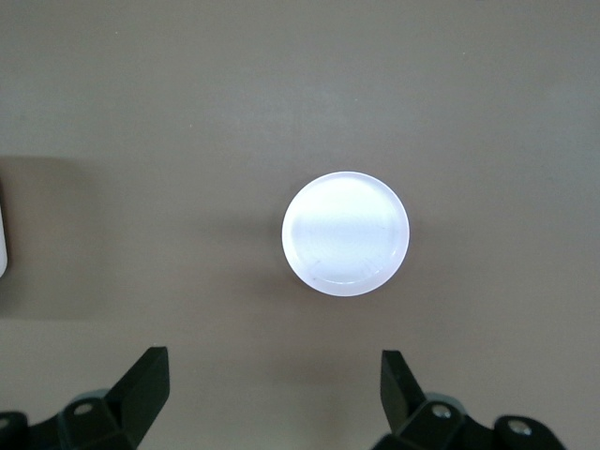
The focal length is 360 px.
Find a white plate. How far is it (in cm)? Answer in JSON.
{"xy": [344, 233], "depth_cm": 53.9}
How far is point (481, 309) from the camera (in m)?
0.55
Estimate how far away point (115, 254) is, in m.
0.55
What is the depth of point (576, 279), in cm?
54.4
